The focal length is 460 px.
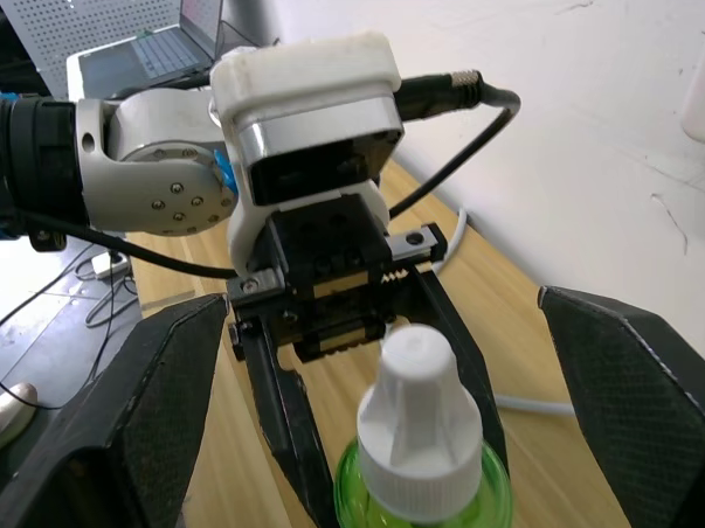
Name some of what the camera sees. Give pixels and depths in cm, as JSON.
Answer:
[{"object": "white cap", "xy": [422, 422], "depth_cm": 8.8}]

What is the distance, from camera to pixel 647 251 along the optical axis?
0.927 feet

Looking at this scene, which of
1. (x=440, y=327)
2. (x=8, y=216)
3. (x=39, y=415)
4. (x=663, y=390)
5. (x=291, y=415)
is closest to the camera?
(x=663, y=390)

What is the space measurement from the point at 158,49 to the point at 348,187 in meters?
0.943

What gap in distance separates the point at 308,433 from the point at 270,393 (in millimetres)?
18

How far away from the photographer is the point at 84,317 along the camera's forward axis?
4.048 ft

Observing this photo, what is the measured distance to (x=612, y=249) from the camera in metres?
0.308

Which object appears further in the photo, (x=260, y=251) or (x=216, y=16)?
(x=216, y=16)

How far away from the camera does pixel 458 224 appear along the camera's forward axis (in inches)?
16.49

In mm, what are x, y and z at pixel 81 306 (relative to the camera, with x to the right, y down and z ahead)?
(-757, 120, 1262)

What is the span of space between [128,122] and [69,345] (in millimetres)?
1187

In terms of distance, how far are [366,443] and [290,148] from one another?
2.66 inches

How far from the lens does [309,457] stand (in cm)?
12.2

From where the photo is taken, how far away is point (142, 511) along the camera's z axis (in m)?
0.062

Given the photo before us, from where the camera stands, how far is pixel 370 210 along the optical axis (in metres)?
0.164

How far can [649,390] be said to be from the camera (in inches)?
2.74

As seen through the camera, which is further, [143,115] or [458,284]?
[458,284]

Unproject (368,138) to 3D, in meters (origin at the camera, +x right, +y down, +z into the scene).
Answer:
(0.004, -0.031, 0.114)
